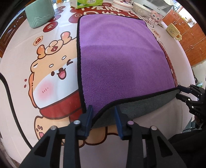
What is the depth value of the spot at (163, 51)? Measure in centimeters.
21.4 cm.
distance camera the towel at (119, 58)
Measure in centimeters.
16.1 cm.
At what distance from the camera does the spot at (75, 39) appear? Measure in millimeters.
161 mm.
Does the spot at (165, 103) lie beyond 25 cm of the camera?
No.
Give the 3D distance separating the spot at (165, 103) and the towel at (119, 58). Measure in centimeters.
16.7 cm.
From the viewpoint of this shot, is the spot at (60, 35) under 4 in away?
No.
